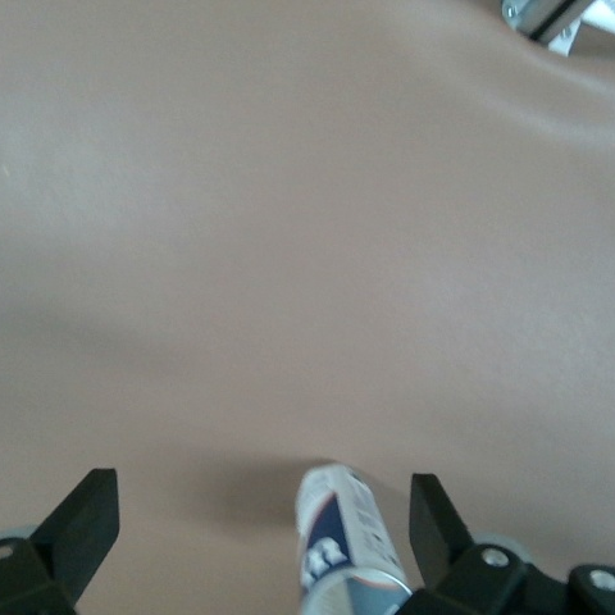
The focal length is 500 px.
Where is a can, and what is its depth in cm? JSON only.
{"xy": [352, 575], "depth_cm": 33.4}
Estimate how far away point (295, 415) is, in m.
0.51
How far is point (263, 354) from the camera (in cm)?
50.8
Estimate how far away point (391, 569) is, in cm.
34.5
